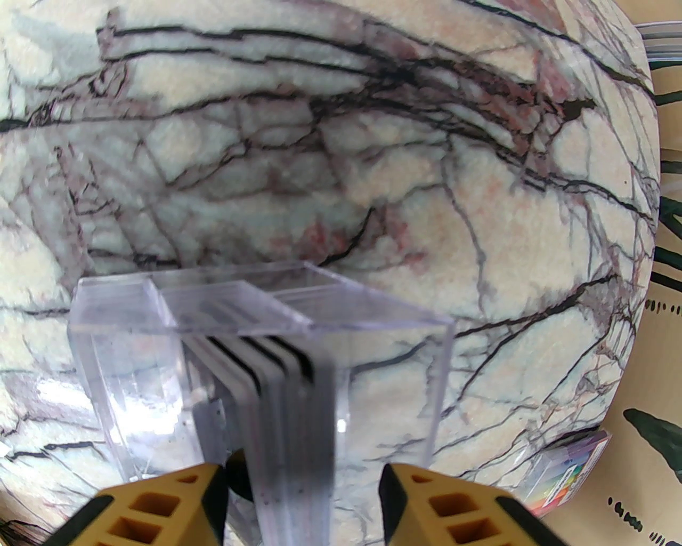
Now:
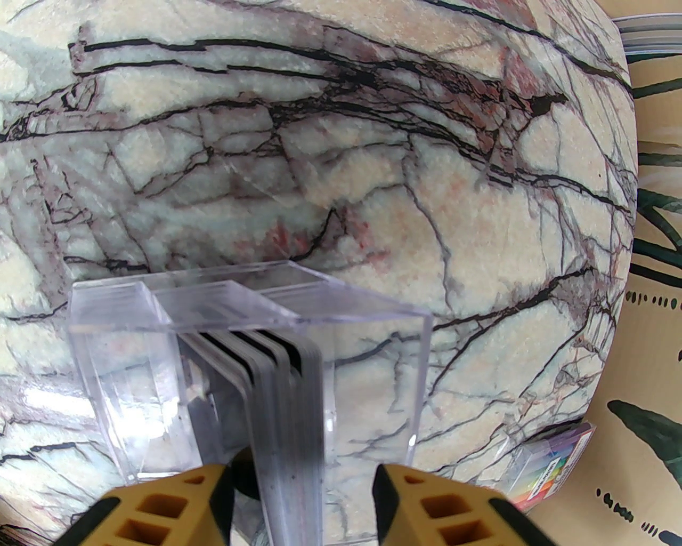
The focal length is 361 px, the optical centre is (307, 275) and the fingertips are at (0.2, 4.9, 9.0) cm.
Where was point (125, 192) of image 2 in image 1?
[156, 184]
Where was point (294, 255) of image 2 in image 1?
[332, 254]
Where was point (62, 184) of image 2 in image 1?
[87, 174]
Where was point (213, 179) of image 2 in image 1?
[250, 173]
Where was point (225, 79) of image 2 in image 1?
[264, 70]
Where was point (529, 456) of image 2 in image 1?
[548, 462]
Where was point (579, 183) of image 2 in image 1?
[607, 190]
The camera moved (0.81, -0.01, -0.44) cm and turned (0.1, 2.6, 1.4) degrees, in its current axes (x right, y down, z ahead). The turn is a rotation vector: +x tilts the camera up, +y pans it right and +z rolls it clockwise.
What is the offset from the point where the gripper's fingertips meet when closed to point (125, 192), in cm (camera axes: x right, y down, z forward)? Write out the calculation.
Same point in image 1: (156, 184)
Lens distortion: small
Without the rotation = (156, 184) rotated by (-0.1, -2.6, -1.4) degrees = (134, 187)
Disparity in x = 134 - 125 = 9 px, too small to triangulate
Depth ≈ 11.9 cm
Right of the camera ≈ -6.8 cm
Down from the camera ≈ -3.1 cm
Offset = (right, down, depth) - fingertips = (-6.8, -3.1, 11.9) - (0.2, 4.9, 9.0) = (-7.0, -8.0, 2.9) cm
Would closing now pinch that exact spot? no
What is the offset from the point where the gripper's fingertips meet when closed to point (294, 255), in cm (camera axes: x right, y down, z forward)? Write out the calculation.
Same point in image 1: (332, 254)
Lens distortion: small
Without the rotation = (332, 254) rotated by (-0.1, -2.6, -1.4) degrees = (315, 254)
Disparity in x = 315 - 294 = 21 px
Pixels from centre = 315 - 307 = 8 px
Depth = (focal length * move right - pixels from centre * move ahead) / disparity = (361 * 0.81 - 8 * (-0.44)) / 21 = (292.41 - (-3.52)) / 21 = 295.93 / 21 = 14.1 cm
Right of the camera = (x - centre x) * depth / focal length = (294 - 307) * 14.1 / 361 = -0.5 cm
Down from the camera = (y - centre y) * depth / focal length = (255 - 275) * 14.1 / 361 = -0.8 cm
Offset = (right, down, depth) - fingertips = (-0.5, -0.8, 14.1) - (0.2, 4.9, 9.0) = (-0.7, -5.7, 5.1) cm
Would closing now pinch that exact spot? no
